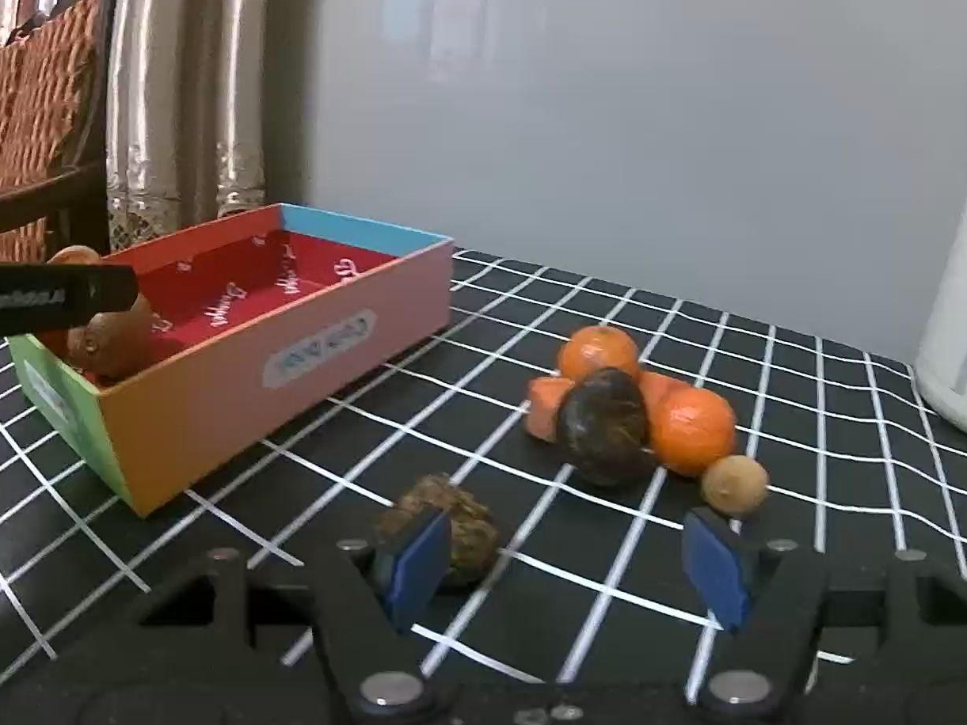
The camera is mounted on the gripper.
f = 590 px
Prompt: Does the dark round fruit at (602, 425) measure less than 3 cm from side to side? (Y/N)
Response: N

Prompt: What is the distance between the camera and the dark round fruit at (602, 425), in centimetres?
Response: About 24.1 cm

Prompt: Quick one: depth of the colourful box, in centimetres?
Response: About 23.4 cm

